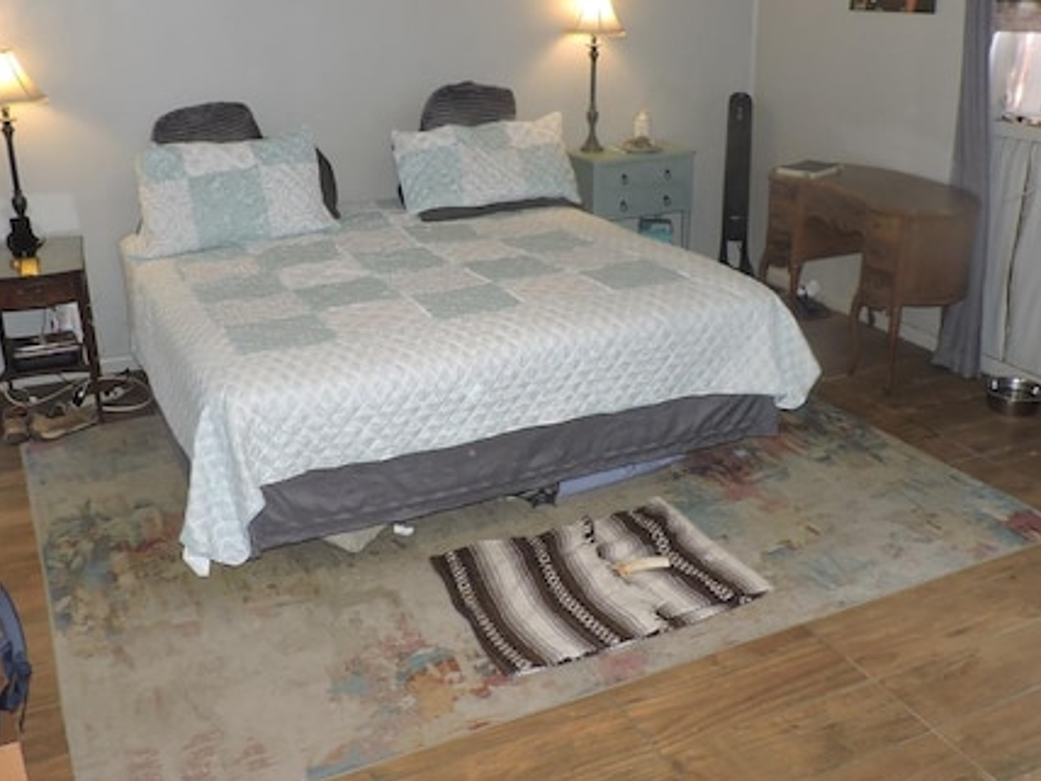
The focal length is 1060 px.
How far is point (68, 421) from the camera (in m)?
4.047
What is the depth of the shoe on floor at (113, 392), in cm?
432.0
